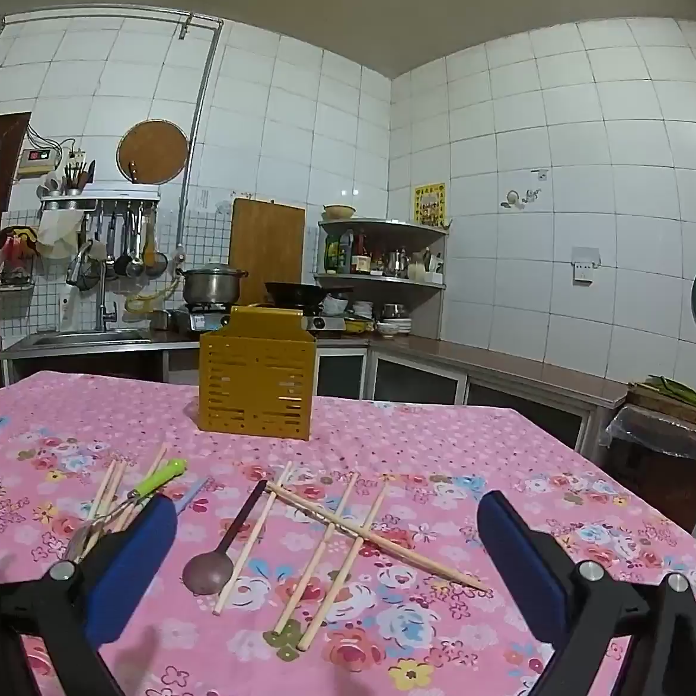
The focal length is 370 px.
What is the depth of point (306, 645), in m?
0.172
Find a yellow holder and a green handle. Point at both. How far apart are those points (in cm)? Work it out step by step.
Yellow holder: pixel (256, 365), depth ≈ 46.2 cm
Green handle: pixel (174, 469), depth ≈ 34.4 cm
Offset in the image plane ≈ 13.0 cm
Depth offset = 46.2 − 34.4 = 11.8 cm
Total distance = √(offset in the image plane² + depth offset²) = √(13.0² + 11.8²) = 17.6 cm
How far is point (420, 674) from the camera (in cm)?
15.2
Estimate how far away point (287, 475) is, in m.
0.380
